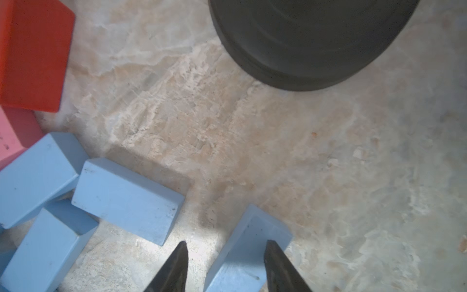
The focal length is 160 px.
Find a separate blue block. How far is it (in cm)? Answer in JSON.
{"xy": [115, 194], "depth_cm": 10.1}
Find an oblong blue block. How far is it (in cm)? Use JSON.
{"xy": [42, 174], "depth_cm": 10.0}
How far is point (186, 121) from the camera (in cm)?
11.0
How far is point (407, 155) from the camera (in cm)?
10.6
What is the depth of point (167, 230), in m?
0.101
